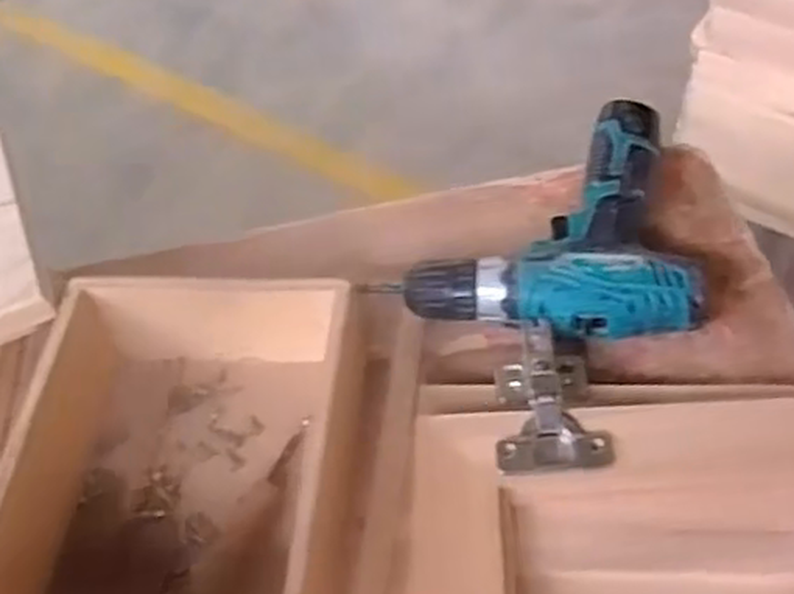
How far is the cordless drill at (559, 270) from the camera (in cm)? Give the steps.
Edge pixels: (370, 289), (701, 289)
True size ≈ 22.8 cm
Size in pixels = 701 - 370 = 331 px
Focal length ≈ 910 px
Distance from the camera = focal length × true size / size in pixels = 910 × 22.8 / 331 = 62.7 cm
